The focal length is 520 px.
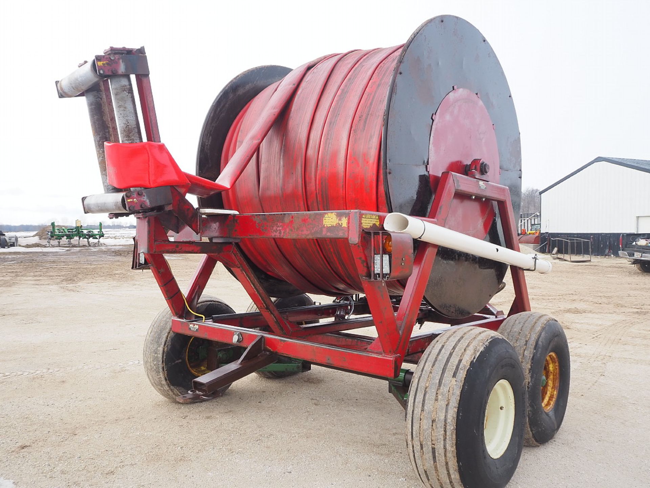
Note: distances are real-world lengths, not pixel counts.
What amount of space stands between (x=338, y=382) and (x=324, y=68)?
9.54ft

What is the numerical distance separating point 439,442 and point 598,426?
2079 millimetres

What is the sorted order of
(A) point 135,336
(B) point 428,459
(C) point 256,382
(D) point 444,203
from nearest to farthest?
(B) point 428,459
(D) point 444,203
(C) point 256,382
(A) point 135,336

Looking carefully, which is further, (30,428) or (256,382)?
(256,382)

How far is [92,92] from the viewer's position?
3371mm

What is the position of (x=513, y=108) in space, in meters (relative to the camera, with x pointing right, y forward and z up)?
(1.58, 4.38, 1.13)

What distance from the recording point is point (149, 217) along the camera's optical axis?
337cm

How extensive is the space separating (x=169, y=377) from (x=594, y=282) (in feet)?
44.1

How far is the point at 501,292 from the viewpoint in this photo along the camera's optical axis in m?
13.7

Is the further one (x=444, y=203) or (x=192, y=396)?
(x=192, y=396)

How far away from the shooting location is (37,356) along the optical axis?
5898mm

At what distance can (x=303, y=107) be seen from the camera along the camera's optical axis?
12.3 ft

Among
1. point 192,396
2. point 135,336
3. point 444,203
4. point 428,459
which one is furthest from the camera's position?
point 135,336

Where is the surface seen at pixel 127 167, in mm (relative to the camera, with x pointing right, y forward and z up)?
(-1104, 2916, 425)

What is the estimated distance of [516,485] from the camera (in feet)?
9.92

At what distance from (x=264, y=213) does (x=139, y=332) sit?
469 cm

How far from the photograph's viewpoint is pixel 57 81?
3.51m

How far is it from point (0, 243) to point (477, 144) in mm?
35416

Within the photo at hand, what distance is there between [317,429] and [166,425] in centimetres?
112

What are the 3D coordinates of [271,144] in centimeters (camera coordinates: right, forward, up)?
(-40, 388, 74)

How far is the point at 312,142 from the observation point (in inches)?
140

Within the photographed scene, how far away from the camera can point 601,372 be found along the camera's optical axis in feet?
17.8

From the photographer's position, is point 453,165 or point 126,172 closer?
point 126,172
